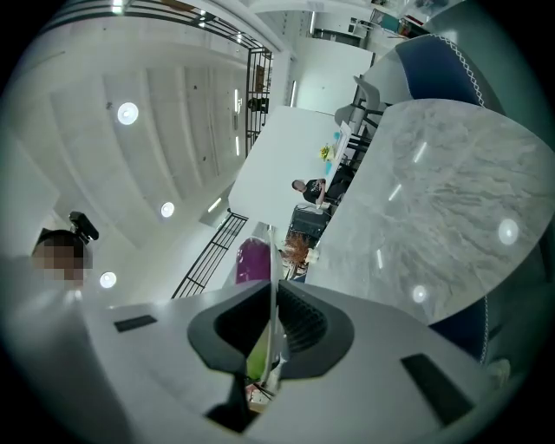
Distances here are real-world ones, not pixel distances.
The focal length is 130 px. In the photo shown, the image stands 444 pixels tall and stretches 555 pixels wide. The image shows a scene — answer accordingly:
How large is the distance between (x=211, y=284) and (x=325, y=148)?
180.83 inches

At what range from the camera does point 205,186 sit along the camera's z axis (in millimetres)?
6755

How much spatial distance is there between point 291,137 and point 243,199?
2957 millimetres

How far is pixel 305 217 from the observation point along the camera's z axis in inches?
145.97

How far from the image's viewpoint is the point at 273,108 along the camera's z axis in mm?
3637

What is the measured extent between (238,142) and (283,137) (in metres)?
5.702

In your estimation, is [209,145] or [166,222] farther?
[209,145]

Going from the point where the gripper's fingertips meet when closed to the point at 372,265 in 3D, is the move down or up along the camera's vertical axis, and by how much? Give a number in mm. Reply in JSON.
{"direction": "down", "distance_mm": 75}

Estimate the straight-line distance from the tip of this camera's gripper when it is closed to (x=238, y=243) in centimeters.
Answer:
497.3

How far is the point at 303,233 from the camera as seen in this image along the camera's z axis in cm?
404.3

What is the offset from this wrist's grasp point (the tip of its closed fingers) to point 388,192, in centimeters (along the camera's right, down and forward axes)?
(34.1, -13.2, 20.4)

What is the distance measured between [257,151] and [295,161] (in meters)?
1.094

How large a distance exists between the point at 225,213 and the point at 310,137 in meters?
4.975

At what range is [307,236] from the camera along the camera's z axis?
405.0cm

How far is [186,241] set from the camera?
4.627 m

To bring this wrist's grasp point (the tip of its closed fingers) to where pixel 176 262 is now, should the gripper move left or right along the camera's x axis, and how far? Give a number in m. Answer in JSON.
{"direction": "left", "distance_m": 3.607}

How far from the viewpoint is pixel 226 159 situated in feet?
24.646

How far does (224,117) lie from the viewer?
5.676 m

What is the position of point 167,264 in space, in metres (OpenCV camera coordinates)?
(-3.947, 1.659, 3.875)

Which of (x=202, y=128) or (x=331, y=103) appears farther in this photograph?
(x=202, y=128)

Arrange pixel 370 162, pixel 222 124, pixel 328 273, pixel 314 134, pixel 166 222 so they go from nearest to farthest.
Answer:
1. pixel 370 162
2. pixel 328 273
3. pixel 314 134
4. pixel 166 222
5. pixel 222 124

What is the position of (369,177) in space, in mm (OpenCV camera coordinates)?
(386, -170, 455)

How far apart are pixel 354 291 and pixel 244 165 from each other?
165.24 inches

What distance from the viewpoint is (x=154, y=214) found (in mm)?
4382

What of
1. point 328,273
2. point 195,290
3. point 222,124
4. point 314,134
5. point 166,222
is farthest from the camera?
point 222,124

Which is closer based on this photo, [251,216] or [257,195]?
[257,195]

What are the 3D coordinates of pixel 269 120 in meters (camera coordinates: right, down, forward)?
(-0.148, -2.386, 2.751)
